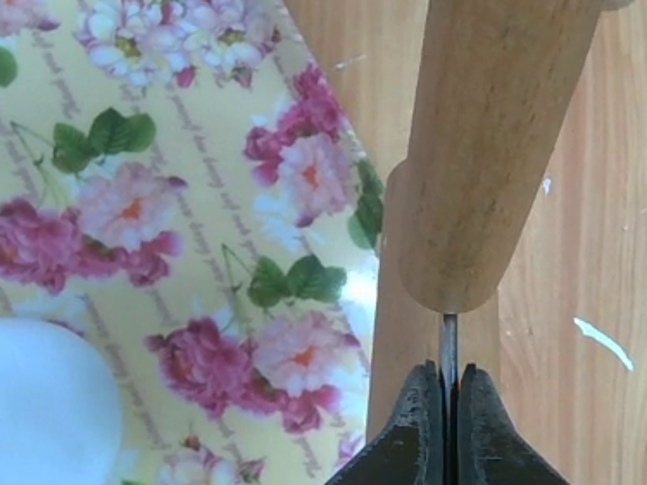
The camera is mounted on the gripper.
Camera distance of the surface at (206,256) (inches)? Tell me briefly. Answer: Along the camera's viewing axis, the surface at (206,256) is 11.3 in out.
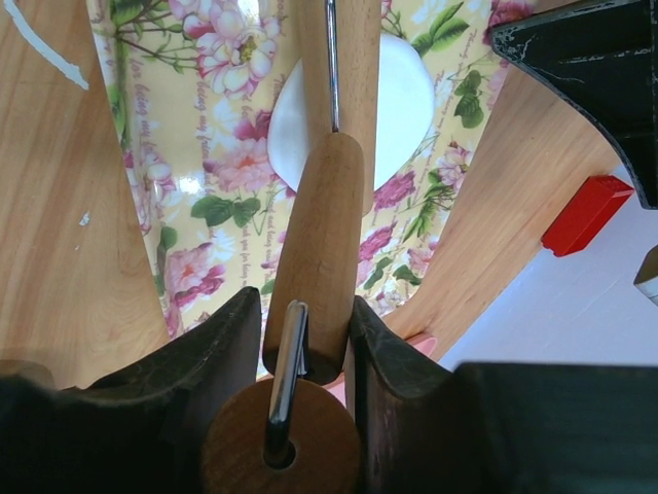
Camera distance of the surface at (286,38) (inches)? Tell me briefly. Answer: Along the camera's viewing axis, the surface at (286,38) is 7.0 in out.
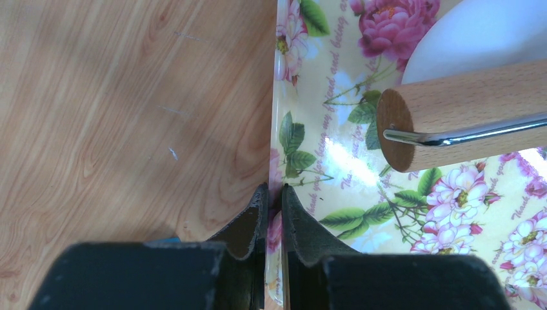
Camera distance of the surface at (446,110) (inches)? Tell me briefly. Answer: Along the camera's viewing axis, the surface at (446,110) is 3.5 in out.
